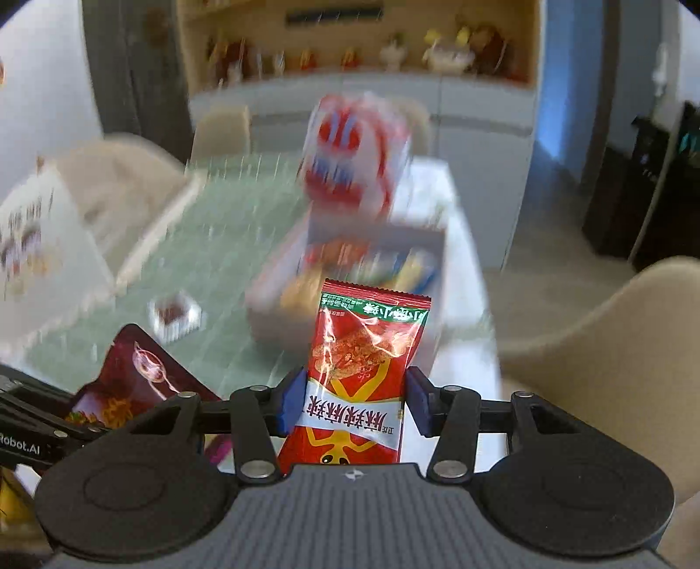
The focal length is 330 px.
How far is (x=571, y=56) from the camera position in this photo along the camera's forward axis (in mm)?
1864

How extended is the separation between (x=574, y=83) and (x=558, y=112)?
1.764ft

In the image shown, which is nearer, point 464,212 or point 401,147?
point 401,147

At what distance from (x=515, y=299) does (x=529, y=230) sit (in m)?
0.734

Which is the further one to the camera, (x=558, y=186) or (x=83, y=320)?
(x=558, y=186)

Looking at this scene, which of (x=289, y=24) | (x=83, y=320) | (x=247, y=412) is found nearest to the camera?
(x=247, y=412)

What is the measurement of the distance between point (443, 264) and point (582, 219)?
2.490 m

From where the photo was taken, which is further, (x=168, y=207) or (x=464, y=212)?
(x=464, y=212)

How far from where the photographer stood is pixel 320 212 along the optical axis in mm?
456

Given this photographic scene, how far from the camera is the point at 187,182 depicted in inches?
28.12

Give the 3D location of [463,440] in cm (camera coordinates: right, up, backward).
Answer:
(2.5, -3.3, -6.7)

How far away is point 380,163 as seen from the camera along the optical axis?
458mm

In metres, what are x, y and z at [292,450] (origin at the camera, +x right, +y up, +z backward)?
(-0.026, -0.064, -0.123)

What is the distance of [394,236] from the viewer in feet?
1.464

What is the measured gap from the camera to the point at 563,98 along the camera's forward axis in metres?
2.303

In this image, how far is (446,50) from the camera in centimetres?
109.1

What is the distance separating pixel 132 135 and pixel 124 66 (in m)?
0.483

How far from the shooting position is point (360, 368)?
5.33 inches

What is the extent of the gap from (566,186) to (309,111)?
2570mm

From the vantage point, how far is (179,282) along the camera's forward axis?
0.452m

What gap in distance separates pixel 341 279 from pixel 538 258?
1.796 meters

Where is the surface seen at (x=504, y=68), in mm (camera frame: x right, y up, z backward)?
(701, 1067, -1134)

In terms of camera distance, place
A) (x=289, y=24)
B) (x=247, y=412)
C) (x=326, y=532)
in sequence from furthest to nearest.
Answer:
1. (x=289, y=24)
2. (x=247, y=412)
3. (x=326, y=532)
